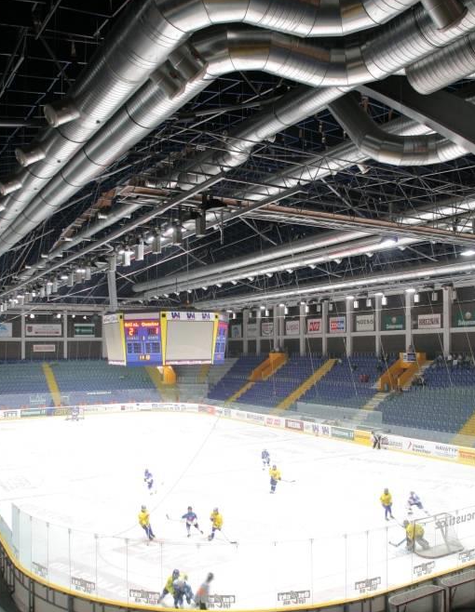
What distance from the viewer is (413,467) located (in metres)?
25.8

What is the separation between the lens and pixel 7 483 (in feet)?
74.9

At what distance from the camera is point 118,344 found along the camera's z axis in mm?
22441

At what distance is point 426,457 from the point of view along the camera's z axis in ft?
91.8

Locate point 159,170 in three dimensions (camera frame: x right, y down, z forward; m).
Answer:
(-2.16, -3.75, 15.86)

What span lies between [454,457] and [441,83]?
904 inches

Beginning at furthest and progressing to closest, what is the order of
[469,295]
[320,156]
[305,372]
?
1. [305,372]
2. [469,295]
3. [320,156]

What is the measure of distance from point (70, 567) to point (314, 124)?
1160 cm

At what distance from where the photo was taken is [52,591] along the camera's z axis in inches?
440

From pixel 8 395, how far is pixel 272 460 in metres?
23.4

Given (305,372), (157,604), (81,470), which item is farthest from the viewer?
(305,372)

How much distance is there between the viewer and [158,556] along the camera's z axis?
1151 centimetres

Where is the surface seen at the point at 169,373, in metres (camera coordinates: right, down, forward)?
(-6.72, 6.63, 55.72)

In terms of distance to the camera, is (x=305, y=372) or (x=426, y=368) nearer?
(x=426, y=368)

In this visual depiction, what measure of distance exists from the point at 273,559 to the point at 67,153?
8.50 meters

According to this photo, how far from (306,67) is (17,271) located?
27529 mm

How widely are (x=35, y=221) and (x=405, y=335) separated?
32527 millimetres

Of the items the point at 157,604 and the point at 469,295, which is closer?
the point at 157,604

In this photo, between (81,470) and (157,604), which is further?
(81,470)

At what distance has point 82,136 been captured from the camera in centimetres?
927

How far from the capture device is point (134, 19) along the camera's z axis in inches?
245

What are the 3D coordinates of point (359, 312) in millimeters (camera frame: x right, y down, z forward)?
(9774, 568, 45812)

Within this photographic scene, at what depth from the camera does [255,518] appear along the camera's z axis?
1792cm
